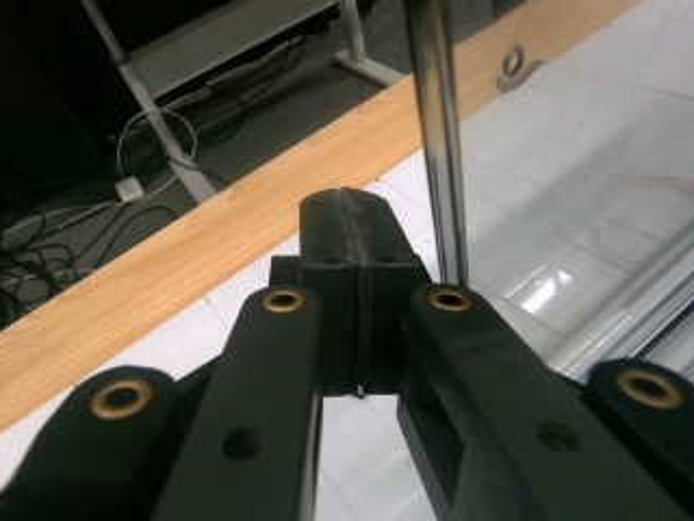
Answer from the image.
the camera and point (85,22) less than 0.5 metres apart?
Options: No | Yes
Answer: No
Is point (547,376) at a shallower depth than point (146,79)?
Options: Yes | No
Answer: Yes
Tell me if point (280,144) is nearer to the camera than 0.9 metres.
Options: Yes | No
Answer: No
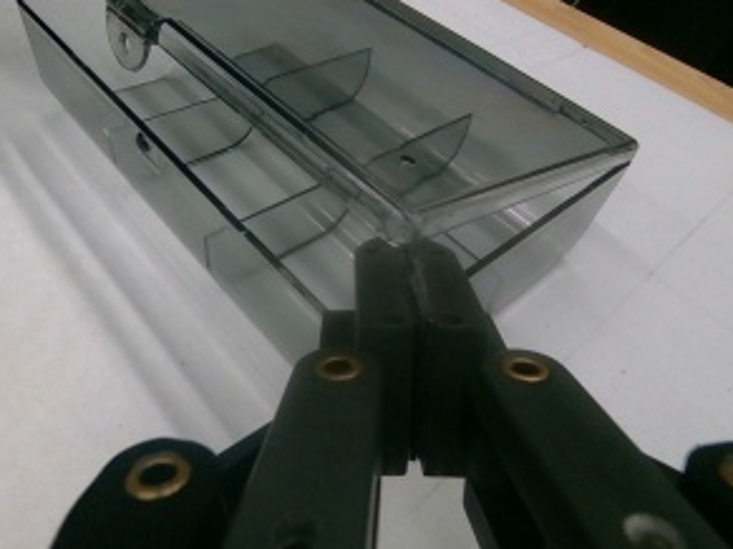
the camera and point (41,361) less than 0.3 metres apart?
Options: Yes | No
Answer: Yes
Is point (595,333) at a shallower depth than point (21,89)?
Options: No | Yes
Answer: Yes
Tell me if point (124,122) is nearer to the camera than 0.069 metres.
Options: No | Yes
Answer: No
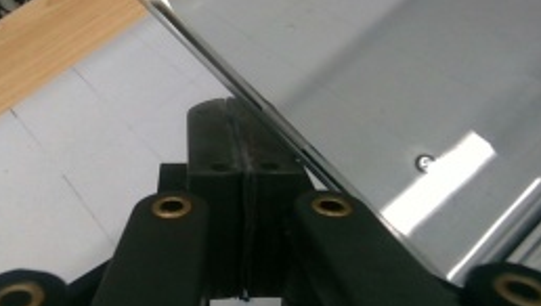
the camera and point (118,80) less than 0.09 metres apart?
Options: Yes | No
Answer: No
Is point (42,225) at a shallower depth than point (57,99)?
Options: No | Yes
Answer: Yes
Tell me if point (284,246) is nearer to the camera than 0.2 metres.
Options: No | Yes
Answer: Yes
